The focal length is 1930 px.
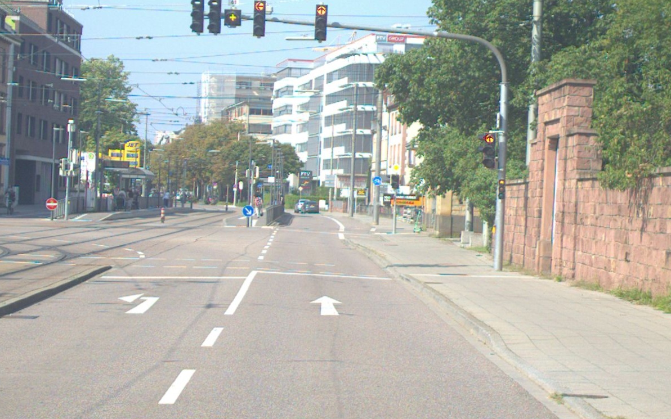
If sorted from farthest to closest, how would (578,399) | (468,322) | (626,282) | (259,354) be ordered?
(626,282) > (468,322) > (259,354) > (578,399)

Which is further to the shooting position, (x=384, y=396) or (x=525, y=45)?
(x=525, y=45)

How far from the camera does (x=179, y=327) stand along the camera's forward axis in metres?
24.0

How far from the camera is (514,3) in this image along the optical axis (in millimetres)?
53026

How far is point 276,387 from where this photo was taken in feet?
53.8

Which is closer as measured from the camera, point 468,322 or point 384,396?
point 384,396

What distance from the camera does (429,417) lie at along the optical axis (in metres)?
14.1

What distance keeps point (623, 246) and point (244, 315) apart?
8392 millimetres

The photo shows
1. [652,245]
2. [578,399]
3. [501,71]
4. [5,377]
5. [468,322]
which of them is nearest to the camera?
[578,399]

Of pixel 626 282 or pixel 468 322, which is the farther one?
pixel 626 282

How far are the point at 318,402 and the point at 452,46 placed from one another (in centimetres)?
4025

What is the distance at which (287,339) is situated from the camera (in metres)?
22.1

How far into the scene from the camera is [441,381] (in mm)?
17023

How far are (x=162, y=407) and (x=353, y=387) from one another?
7.44 feet

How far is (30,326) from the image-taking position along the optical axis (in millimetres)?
23788

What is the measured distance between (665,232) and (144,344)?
33.1 feet

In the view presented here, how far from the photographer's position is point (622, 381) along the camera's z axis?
1680 centimetres

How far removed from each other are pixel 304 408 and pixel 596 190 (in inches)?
858

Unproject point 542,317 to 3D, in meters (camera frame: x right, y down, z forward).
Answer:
(2.63, 1.36, 24.50)

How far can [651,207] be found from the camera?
29.8 metres

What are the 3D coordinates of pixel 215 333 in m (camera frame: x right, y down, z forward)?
(-1.43, 1.46, 22.83)

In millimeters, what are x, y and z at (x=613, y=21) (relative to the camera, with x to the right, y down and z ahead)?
(7599, -5127, 53040)

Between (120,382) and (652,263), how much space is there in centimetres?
1443
